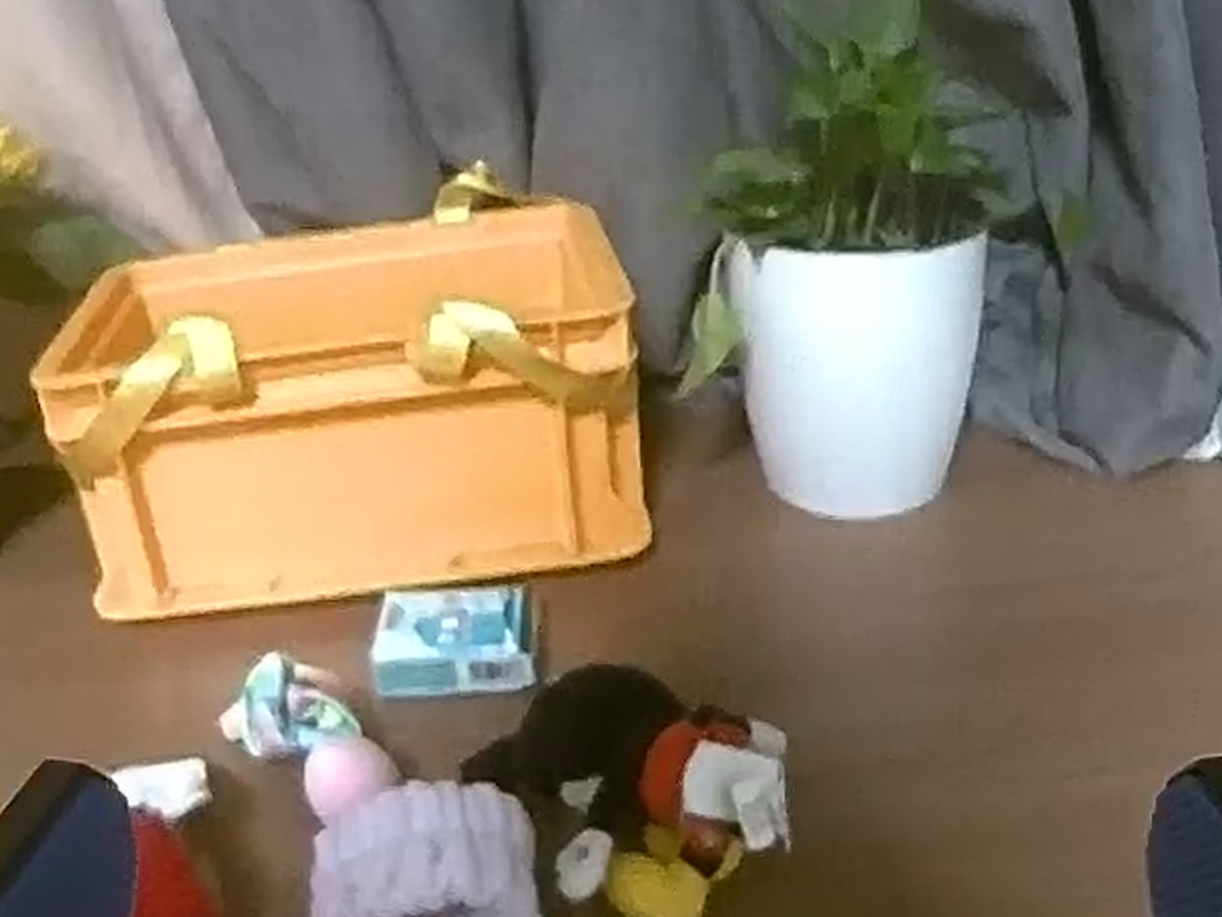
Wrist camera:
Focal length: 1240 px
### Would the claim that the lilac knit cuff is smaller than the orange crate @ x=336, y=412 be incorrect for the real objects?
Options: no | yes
no

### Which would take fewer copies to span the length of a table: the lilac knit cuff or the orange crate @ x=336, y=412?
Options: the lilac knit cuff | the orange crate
the orange crate

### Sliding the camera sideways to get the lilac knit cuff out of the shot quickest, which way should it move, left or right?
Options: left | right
right

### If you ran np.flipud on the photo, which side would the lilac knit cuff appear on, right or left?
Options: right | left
left

